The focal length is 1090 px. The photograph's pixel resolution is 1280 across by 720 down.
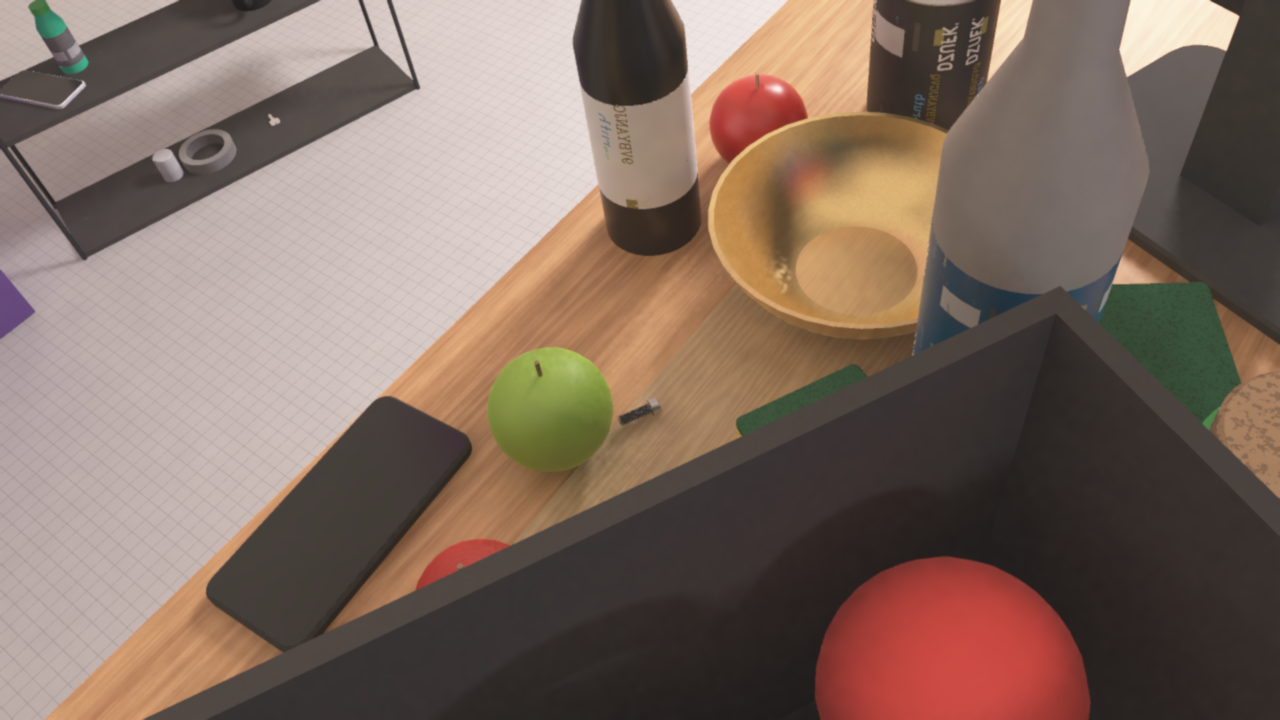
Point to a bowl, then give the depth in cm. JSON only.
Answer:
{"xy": [832, 221], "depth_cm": 66.2}

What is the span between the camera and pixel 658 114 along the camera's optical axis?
58.5 centimetres

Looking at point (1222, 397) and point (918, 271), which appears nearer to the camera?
point (1222, 397)

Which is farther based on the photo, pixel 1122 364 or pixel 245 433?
pixel 245 433

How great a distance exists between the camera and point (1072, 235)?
0.400 meters

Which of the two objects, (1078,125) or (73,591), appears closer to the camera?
(1078,125)

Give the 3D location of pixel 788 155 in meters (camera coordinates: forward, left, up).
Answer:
(0.655, -0.089, 0.122)

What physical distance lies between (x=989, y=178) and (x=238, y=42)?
7.632 feet

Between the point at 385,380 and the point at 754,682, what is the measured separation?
4.617 feet

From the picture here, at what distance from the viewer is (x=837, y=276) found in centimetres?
63.5

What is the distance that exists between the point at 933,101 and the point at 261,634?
0.486 metres

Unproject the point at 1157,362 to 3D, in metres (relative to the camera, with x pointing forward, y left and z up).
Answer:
(0.551, -0.261, -0.001)

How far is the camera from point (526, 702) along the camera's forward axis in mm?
357

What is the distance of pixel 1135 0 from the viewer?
2.524 feet

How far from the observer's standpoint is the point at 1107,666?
394 millimetres

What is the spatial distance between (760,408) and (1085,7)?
25.5 centimetres

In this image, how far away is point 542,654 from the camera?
33.8 cm

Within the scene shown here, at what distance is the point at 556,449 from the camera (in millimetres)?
540
